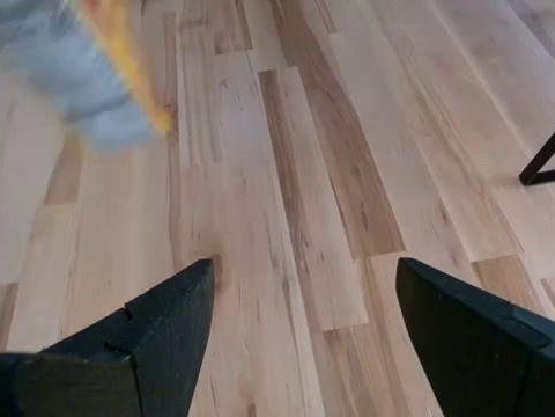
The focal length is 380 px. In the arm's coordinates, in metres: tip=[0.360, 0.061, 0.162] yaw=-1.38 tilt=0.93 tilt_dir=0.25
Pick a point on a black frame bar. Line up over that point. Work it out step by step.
Black frame bar: at (533, 177)
Going straight down, the gripper lands at: (311, 374)
Gap right in the picture ≈ 0.195 m
Gap up in the picture ≈ 0.148 m
Picture right, in the arm's axes = (cos(yaw), sin(yaw)) = (cos(-1.38), sin(-1.38)) = (0.190, -0.982)
Picture up, in the arm's axes = (-sin(yaw), cos(yaw)) = (0.982, 0.190)
Move = gap right × picture right + gap up × picture up = 0.195 × (0.190, -0.982) + 0.148 × (0.982, 0.190) = (0.182, -0.163) m
Target = tip + move = (0.360, 0.061) + (0.182, -0.163) = (0.542, -0.102) m
Distance to move = √(0.182² + (-0.163)²) = 0.244 m
Lined up before the move (within 0.02 m)? 0.244 ≥ 0.02, so no
